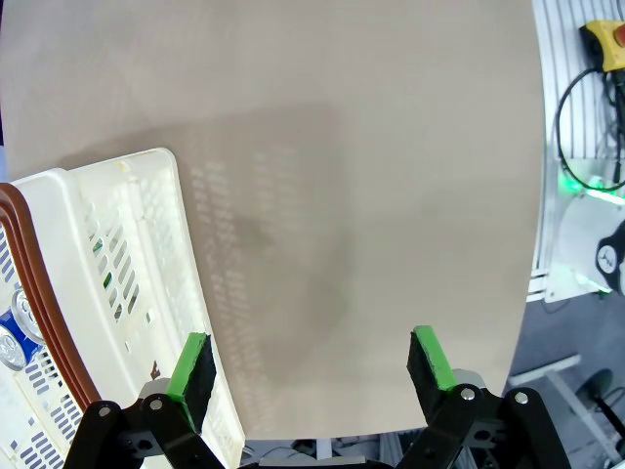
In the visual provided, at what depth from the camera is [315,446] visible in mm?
1482

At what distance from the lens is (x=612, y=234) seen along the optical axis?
0.351 meters

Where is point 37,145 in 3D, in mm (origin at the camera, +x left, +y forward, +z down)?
(298, 295, -105)

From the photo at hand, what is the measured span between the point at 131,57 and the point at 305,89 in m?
0.170

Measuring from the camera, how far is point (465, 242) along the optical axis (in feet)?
1.096

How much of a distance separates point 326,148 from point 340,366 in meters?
0.236

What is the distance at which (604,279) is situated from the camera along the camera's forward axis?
1.214ft

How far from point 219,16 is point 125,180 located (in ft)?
0.566

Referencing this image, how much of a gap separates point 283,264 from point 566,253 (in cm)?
44.6

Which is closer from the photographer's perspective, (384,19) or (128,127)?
(384,19)

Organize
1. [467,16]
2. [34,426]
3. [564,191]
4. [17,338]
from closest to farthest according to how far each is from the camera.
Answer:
[17,338]
[467,16]
[34,426]
[564,191]

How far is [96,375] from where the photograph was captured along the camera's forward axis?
152mm

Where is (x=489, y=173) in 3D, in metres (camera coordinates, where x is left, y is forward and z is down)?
(-0.174, 0.311, -0.066)

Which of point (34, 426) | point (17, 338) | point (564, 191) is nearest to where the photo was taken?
point (17, 338)

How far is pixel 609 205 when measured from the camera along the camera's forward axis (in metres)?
0.374

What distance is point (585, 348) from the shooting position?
1528 millimetres

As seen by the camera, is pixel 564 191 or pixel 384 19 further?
pixel 564 191

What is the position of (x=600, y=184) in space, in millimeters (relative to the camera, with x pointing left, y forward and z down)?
(-457, 420, -89)

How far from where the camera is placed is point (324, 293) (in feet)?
1.148

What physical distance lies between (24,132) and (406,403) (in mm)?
557

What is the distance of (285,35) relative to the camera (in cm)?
27.2

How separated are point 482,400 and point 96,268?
0.188 metres

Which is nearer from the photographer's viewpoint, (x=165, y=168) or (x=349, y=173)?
(x=165, y=168)
